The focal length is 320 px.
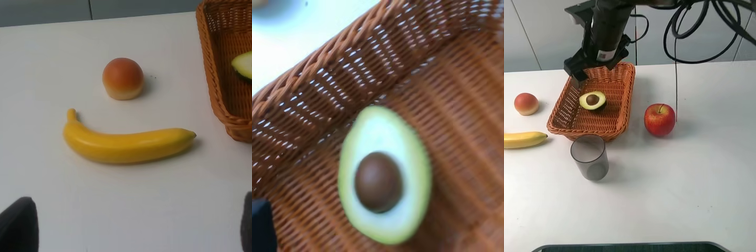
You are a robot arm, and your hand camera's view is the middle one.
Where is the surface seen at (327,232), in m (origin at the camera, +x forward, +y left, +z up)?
(0.239, 0.038, -0.080)

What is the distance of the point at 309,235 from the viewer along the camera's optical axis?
0.787ft

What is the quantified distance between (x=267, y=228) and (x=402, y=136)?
0.10 m

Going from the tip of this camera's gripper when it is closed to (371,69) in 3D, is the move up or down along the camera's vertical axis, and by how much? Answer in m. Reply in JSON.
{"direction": "up", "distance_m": 0.070}

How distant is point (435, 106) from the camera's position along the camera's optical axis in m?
0.24

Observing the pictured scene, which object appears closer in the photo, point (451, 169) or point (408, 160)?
point (408, 160)

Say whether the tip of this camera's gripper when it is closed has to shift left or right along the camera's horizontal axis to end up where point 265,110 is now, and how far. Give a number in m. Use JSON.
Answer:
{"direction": "left", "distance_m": 0.072}

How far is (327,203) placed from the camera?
0.24 meters

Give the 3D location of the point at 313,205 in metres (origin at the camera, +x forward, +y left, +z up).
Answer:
(0.242, 0.049, -0.060)

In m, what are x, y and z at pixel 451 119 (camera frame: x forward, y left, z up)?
(0.240, -0.056, 0.005)

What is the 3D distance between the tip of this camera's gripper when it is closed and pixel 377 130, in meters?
0.08

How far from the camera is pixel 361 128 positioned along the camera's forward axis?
0.20 metres

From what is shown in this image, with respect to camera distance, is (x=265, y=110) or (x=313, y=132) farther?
(x=313, y=132)

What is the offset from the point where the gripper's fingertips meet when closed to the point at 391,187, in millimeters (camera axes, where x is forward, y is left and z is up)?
(66, -1, -5)

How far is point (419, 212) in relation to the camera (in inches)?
7.39

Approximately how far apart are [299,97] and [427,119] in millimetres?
98

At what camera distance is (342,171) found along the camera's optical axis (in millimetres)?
207

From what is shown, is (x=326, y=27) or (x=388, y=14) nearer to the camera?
(x=388, y=14)

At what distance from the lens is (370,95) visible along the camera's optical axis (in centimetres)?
23.8

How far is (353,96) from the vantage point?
0.23m

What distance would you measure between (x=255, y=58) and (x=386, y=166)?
148 millimetres

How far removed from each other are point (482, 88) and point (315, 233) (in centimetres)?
16.7

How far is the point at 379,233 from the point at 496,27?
0.566 feet

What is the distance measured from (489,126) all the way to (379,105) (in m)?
0.09

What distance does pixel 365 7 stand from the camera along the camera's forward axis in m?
0.26
